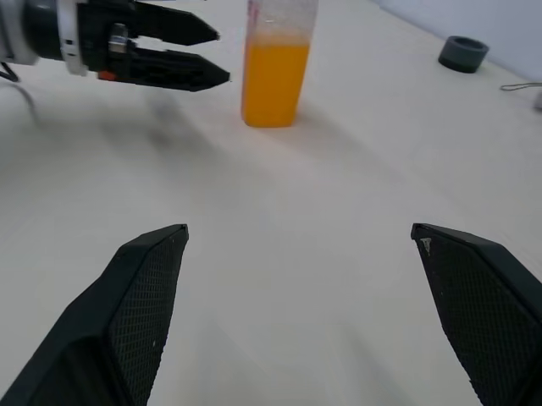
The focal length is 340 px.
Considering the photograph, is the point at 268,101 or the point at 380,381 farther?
the point at 268,101

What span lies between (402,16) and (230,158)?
2.026 feet

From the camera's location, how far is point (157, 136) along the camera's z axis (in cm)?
30.8

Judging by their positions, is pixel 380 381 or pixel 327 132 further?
pixel 327 132

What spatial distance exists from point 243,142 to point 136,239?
9.68 inches

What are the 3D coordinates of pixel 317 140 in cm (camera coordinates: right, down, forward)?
(5.2, -6.5, 33.9)

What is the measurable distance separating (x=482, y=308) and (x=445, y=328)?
18mm

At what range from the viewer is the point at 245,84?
31.5cm

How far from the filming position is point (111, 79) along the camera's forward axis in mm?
258

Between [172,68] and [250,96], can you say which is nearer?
[172,68]

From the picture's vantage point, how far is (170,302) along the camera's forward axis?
0.088 m

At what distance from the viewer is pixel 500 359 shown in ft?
0.216

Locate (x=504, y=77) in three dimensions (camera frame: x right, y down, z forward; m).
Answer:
(0.396, -0.212, 0.547)

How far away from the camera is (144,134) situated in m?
0.307

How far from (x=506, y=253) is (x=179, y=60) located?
0.241 meters

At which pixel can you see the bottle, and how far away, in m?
[276, 76], 0.303 m

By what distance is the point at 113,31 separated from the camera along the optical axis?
23.9cm

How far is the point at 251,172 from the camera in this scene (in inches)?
11.40
